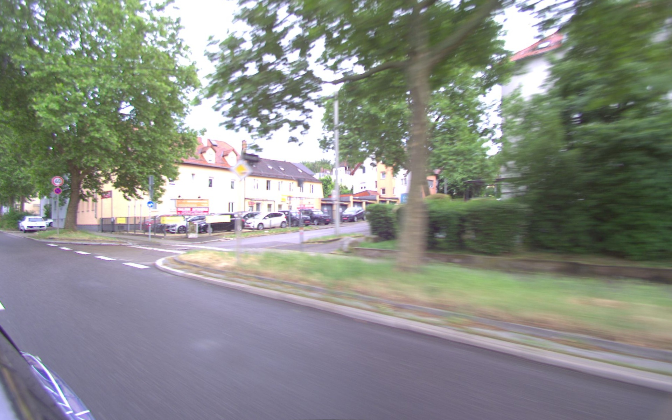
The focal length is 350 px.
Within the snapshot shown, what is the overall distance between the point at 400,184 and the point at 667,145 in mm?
50751

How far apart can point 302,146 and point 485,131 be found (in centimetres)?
2123

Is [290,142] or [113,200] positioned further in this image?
[113,200]

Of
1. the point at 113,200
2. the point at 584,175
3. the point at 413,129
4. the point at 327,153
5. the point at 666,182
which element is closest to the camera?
the point at 413,129

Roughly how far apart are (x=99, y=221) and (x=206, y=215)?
16891 millimetres

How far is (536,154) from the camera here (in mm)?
9832

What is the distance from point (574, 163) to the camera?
34.4 feet

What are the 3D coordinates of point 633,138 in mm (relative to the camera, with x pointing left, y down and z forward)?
(-7287, -1651, 8402)

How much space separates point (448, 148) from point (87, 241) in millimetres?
22073

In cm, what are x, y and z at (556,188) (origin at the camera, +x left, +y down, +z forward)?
(-665, -59, 1028)

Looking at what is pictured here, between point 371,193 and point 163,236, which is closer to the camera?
point 163,236

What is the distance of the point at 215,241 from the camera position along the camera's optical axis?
23230 mm

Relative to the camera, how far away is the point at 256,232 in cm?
2897

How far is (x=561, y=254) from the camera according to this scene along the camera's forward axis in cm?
993

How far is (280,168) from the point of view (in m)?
57.5

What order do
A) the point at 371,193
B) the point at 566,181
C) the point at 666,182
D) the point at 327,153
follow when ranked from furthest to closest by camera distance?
1. the point at 371,193
2. the point at 327,153
3. the point at 566,181
4. the point at 666,182

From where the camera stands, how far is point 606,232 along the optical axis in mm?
9517

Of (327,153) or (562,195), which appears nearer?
(562,195)

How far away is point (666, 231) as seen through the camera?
27.5 ft

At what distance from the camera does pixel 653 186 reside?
8140 mm

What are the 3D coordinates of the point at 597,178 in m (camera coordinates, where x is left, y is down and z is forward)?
(-6.87, -0.75, 8.99)

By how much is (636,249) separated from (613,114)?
4.90 m

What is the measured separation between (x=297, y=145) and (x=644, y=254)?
31.0ft
